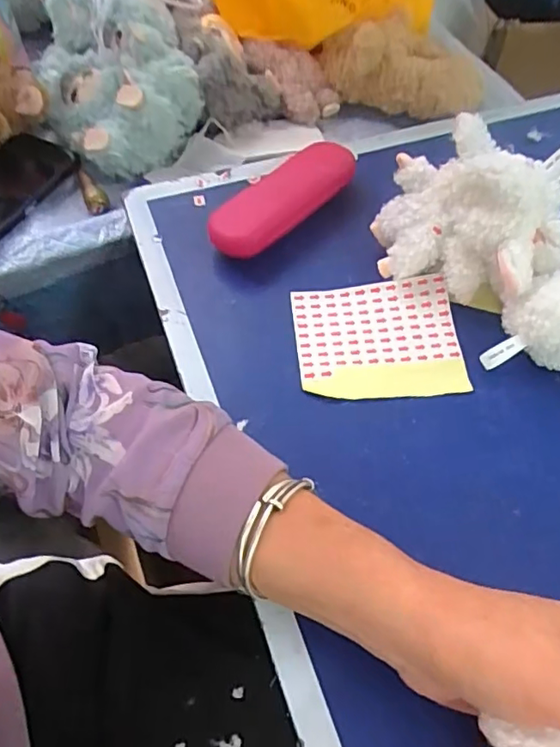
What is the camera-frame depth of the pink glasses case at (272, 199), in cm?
47.6
